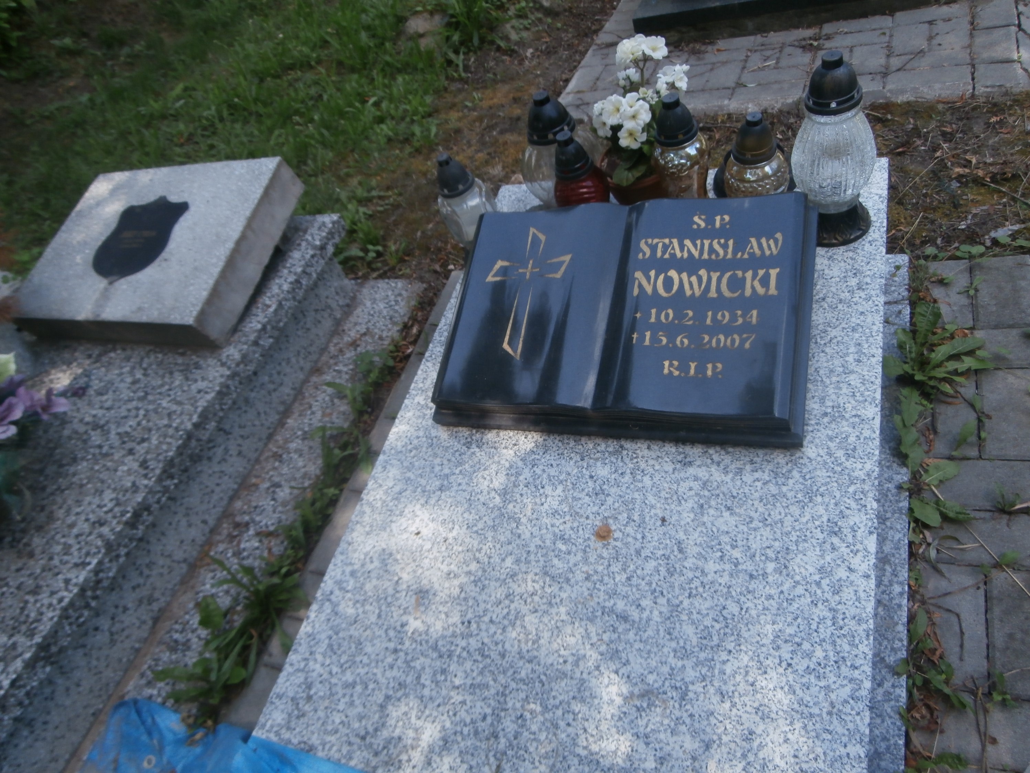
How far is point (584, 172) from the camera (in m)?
1.333
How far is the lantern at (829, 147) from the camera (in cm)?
115.8
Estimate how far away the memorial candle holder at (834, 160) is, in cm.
115.8
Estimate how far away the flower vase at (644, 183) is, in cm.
144.3
